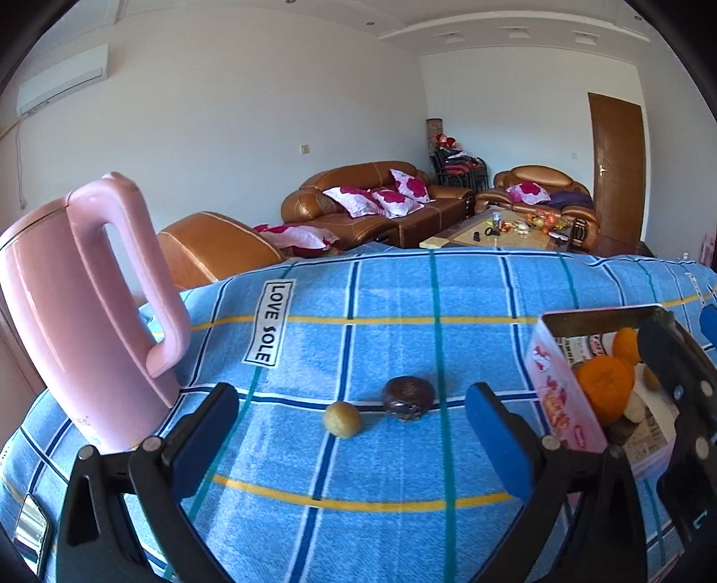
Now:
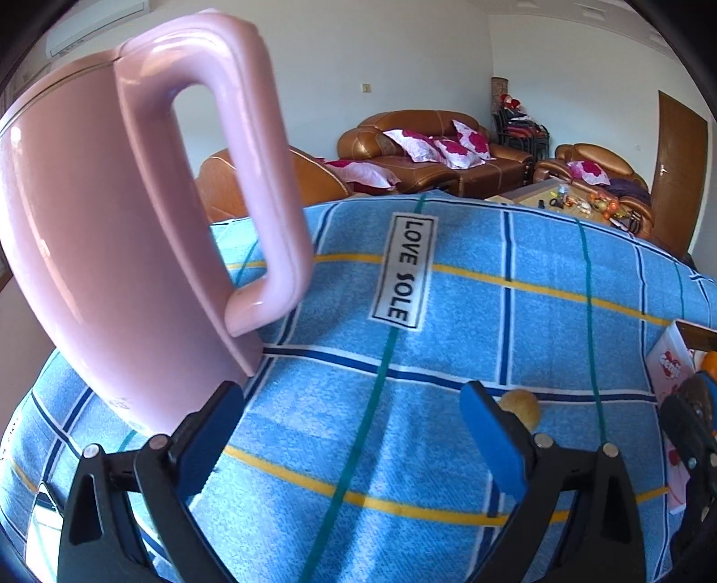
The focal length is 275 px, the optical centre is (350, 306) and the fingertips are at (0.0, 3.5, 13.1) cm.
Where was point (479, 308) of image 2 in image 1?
[322, 345]
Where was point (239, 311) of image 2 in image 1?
[154, 360]
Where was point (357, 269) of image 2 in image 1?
[238, 327]
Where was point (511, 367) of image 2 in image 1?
[349, 388]
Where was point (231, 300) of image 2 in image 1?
[150, 354]
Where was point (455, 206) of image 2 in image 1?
[314, 267]
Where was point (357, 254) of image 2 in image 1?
[238, 316]
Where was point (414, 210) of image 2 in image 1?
[281, 276]
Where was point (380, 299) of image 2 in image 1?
[252, 347]
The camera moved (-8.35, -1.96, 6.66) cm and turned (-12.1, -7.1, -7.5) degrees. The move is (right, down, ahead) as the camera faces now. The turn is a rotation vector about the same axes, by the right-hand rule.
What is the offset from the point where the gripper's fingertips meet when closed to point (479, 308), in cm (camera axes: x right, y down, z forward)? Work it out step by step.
Match in image 1: (322, 345)
Lens distortion: too large to triangulate
Depth by eye ≈ 17.2 cm
Right of the camera ≈ 8.8 cm
Down from the camera ≈ 0.1 cm
From the fingertips = (right, down, depth) − fingertips = (8.8, 0.1, 17.2) − (0.0, 3.5, 13.1) = (8.8, -3.4, 4.1) cm
Between the fingers? no
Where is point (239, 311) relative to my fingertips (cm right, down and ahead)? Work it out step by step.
Match in image 1: (154, 360)
Lens distortion: too large to triangulate
Depth by eye ≈ 14.2 cm
Right of the camera ≈ -6.1 cm
Down from the camera ≈ 0.2 cm
From the fingertips = (right, down, depth) − fingertips = (-6.1, 0.2, 14.2) − (0.0, 3.5, 13.1) = (-6.1, -3.3, 1.1) cm
Between the fingers? no
